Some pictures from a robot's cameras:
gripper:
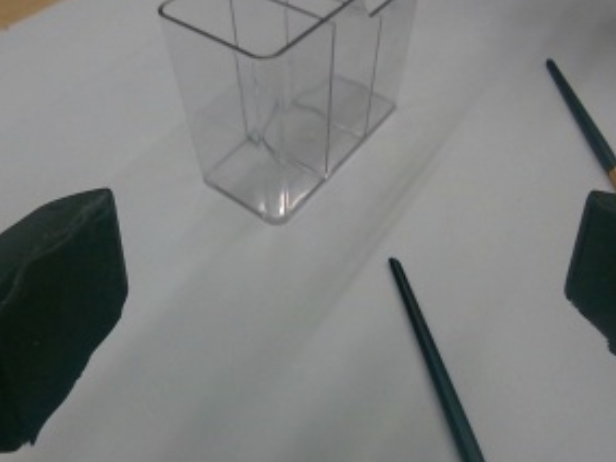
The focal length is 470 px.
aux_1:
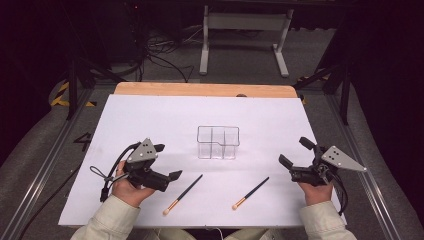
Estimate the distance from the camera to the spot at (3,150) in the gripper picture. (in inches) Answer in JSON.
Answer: {"estimate_in": 11.3}
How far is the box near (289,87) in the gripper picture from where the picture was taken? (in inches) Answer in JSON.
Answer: {"estimate_in": 7.5}
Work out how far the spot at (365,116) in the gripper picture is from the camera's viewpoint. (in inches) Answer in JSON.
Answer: {"estimate_in": 10.6}
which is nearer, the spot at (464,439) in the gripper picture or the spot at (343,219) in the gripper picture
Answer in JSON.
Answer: {"estimate": "spot at (464,439) in the gripper picture"}
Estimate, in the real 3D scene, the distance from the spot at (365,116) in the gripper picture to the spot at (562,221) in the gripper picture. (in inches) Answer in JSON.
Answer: {"estimate_in": 4.8}
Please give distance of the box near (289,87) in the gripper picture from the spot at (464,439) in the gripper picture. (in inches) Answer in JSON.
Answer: {"estimate_in": 6.1}
